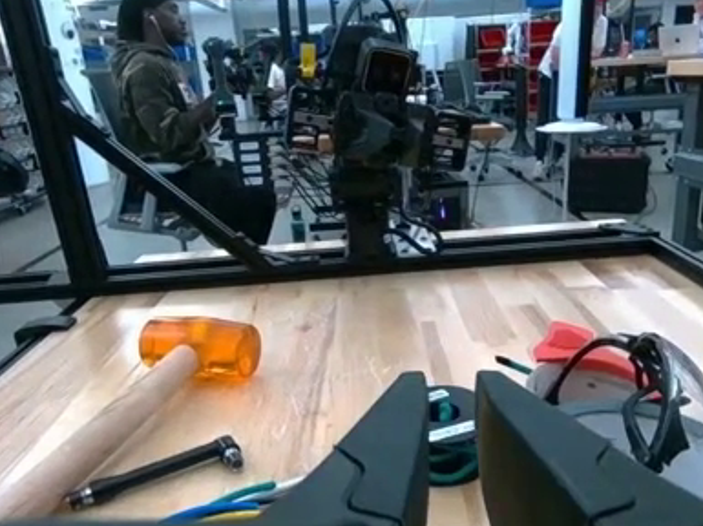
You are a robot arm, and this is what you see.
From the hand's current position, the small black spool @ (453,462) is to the right.
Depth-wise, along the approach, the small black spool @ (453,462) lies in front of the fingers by 21.9 centimetres.
